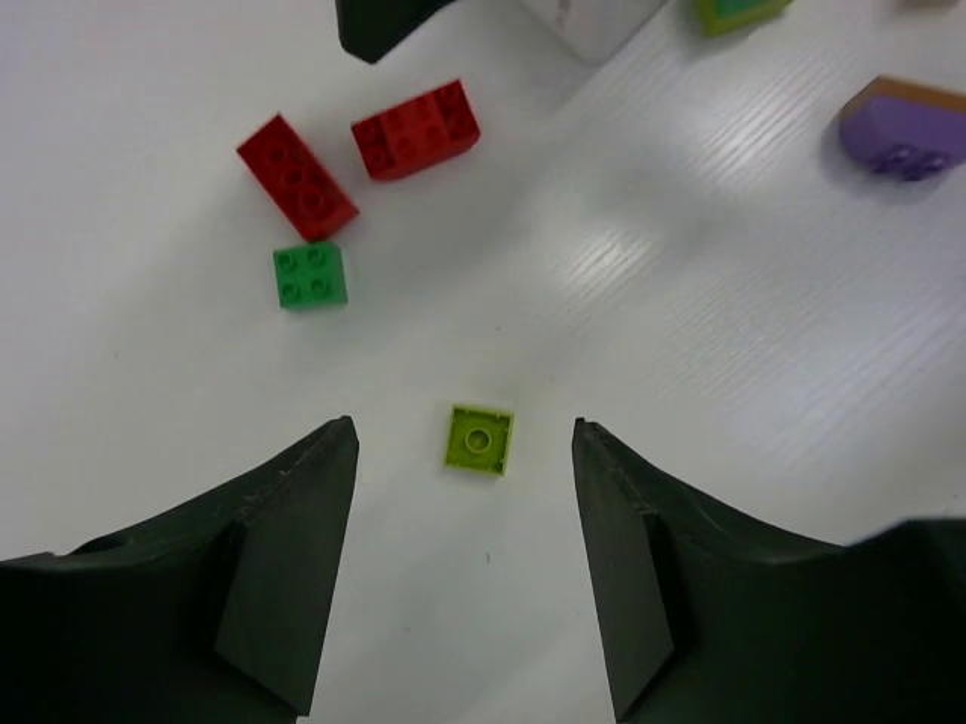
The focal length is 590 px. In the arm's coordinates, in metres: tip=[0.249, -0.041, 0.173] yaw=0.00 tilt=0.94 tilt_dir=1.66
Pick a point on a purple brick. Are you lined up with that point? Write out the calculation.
Purple brick: pixel (910, 139)
Where the gripper would land if lowered straight down: (512, 418)
Offset right in the picture ≈ 0.191 m
Offset up in the picture ≈ 0.129 m
Picture right, in the arm's axes = (cos(yaw), sin(yaw)) = (cos(0.00), sin(0.00)) = (1.000, 0.000)
Picture up, in the arm's axes = (-sin(yaw), cos(yaw)) = (0.000, 1.000)
Move = offset right * picture right + offset up * picture up = 0.191 * (1.000, 0.000) + 0.129 * (0.000, 1.000) = (0.191, 0.129) m
Goal = tip + move = (0.249, -0.041) + (0.191, 0.129) = (0.440, 0.088) m
Length of the move = sqrt(0.191^2 + 0.129^2) = 0.230 m
Lined up (within 0.02 m)? 0.230 >= 0.02, so no
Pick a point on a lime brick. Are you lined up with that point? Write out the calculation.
Lime brick: pixel (480, 430)
Where the gripper would land if lowered straight down: (512, 418)
Offset right in the picture ≈ -0.016 m
Offset up in the picture ≈ -0.006 m
Picture right, in the arm's axes = (cos(yaw), sin(yaw)) = (cos(0.00), sin(0.00)) = (1.000, 0.000)
Picture up, in the arm's axes = (-sin(yaw), cos(yaw)) = (0.000, 1.000)
Move = offset right * picture right + offset up * picture up = -0.016 * (1.000, 0.000) + (-0.006) * (0.000, 1.000) = (-0.016, -0.006) m
Goal = tip + move = (0.249, -0.041) + (-0.016, -0.006) = (0.233, -0.047) m
Length of the move = sqrt((-0.016)^2 + (-0.006)^2) = 0.017 m
Lined up (within 0.02 m)? 0.017 < 0.02, so yes
